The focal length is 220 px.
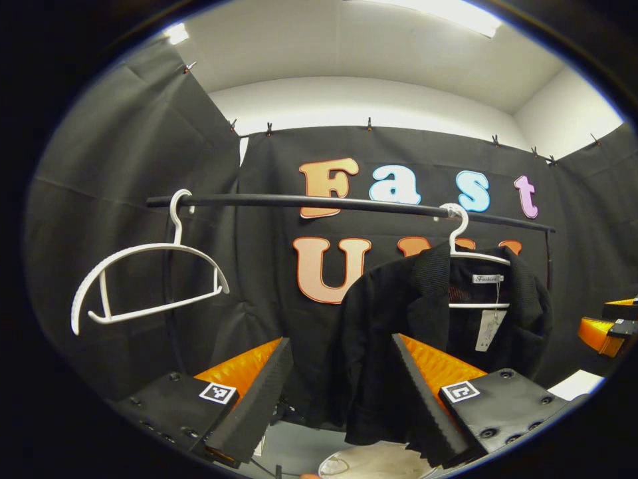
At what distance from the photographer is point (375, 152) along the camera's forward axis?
96.9 cm

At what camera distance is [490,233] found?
0.690 metres

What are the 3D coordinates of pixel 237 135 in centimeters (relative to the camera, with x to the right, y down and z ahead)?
(-50.9, -71.1, 108.3)

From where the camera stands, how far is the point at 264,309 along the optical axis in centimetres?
93.0

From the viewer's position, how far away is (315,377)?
0.870 meters

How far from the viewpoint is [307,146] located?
42.52 inches

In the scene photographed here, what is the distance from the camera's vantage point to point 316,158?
1.049 metres

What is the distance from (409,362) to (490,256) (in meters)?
0.296

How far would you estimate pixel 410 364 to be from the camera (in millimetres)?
90

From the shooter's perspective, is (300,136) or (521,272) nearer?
(521,272)

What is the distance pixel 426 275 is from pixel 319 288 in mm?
644

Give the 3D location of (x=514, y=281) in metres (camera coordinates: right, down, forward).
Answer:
(0.299, 0.072, 0.217)

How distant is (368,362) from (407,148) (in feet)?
3.395

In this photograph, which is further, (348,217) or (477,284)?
(348,217)

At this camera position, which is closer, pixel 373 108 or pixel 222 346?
pixel 222 346

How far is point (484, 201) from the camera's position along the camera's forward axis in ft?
2.422

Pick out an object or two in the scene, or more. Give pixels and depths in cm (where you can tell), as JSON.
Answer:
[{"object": "empty white hanger", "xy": [142, 287]}, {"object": "dark rail", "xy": [347, 202], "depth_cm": 30.8}, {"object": "hamper", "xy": [374, 461]}, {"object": "black jacket", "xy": [409, 332]}]

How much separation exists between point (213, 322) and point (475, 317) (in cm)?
87.7
